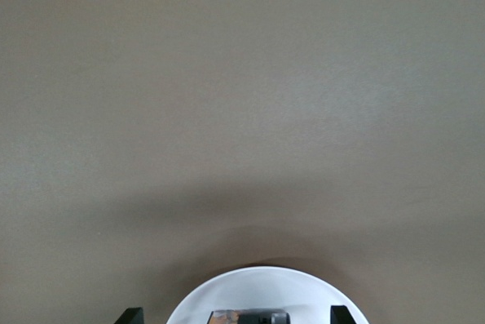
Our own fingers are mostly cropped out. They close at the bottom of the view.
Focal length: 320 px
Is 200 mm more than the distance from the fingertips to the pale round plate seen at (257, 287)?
Yes.
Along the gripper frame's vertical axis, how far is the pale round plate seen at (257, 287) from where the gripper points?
Down by 26 mm.
